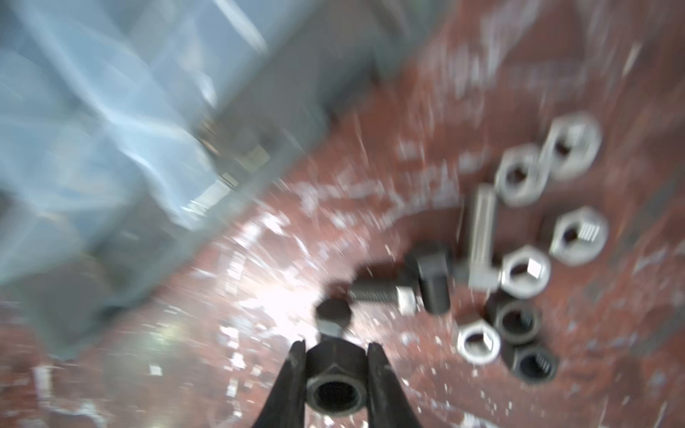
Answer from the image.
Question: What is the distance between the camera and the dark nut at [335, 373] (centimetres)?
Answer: 7.7 centimetres, roughly.

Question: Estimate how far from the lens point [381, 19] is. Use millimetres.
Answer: Point [381, 19] sits about 133 millimetres away.

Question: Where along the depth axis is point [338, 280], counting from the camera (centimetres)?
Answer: The depth is 16.6 centimetres.

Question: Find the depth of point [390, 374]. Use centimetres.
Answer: Its depth is about 7.4 centimetres.

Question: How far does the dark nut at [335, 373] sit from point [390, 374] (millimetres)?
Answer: Around 17 millimetres, point to point.

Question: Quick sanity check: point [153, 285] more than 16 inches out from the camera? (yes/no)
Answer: No

